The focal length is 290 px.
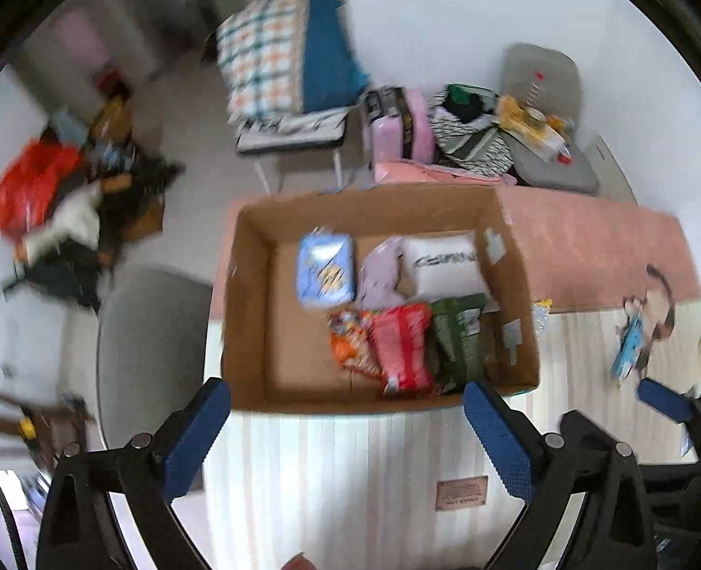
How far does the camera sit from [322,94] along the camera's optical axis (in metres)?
0.84

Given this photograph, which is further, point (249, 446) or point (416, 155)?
point (416, 155)

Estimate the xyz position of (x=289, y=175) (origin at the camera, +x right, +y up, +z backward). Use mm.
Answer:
(-326, 593, -1442)

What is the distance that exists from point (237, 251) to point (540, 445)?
1.158 ft

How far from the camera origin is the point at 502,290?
0.33 metres

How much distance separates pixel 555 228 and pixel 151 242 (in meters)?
1.87

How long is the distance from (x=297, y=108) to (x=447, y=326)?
931 millimetres

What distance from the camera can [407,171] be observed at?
0.94 meters

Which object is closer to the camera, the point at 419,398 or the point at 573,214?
the point at 419,398

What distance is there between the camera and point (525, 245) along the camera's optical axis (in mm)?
405

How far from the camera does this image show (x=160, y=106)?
6.858 ft

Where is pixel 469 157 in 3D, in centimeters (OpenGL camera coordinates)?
(42.5, 45.7, -88.9)

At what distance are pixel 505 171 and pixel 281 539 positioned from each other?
1.19m

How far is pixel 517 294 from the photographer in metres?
0.30

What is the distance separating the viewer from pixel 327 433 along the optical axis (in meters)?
0.34

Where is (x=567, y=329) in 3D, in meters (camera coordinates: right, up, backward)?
(0.340, -0.065, -0.351)

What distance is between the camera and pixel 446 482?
0.993ft

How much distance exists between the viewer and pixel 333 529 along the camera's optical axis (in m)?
0.29

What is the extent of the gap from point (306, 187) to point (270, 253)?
1.07 m

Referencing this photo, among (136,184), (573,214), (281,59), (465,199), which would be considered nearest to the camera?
(465,199)

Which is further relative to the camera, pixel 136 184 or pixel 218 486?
pixel 136 184

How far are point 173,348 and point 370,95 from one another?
1.03 m

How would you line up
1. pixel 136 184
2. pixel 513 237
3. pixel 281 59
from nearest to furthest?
pixel 513 237
pixel 281 59
pixel 136 184
